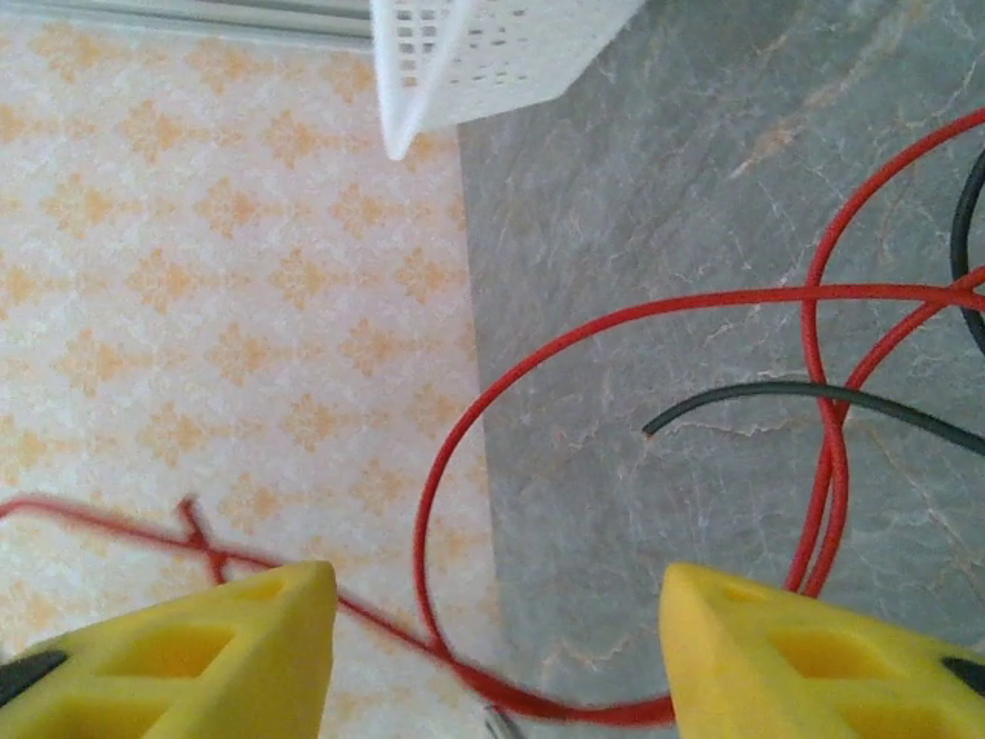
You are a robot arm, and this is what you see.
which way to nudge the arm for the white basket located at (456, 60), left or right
left
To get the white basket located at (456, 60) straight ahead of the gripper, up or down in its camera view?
up
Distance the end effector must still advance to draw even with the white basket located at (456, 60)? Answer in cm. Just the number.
20.5
